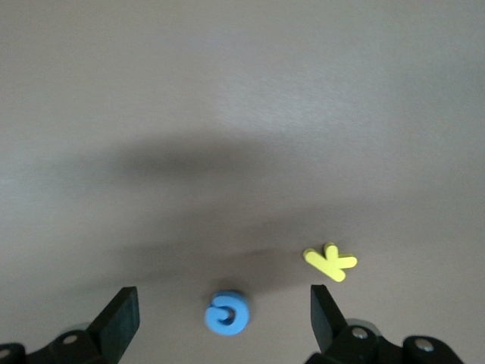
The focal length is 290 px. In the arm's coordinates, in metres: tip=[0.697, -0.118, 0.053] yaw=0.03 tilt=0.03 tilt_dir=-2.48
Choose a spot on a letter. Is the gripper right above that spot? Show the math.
Letter: at (226, 312)
Spot straight below the gripper: (230, 254)
Error right in the image ≈ -0.003 m
Error up in the image ≈ -0.043 m
Image right, in the arm's axes = (cos(yaw), sin(yaw)) = (cos(0.03), sin(0.03)) = (1.000, 0.030)
Image up, in the arm's axes = (-sin(yaw), cos(yaw)) = (-0.030, 1.000)
Move = error right * image right + error up * image up = -0.003 * (1.000, 0.030) + (-0.043) * (-0.030, 1.000) = (-0.002, -0.043) m
New position = tip + move = (0.697, -0.118) + (-0.002, -0.043) = (0.695, -0.161) m
Distance to move = sqrt((-0.002)^2 + (-0.043)^2) = 0.043 m
Lined up (within 0.02 m)? 0.043 >= 0.02, so no
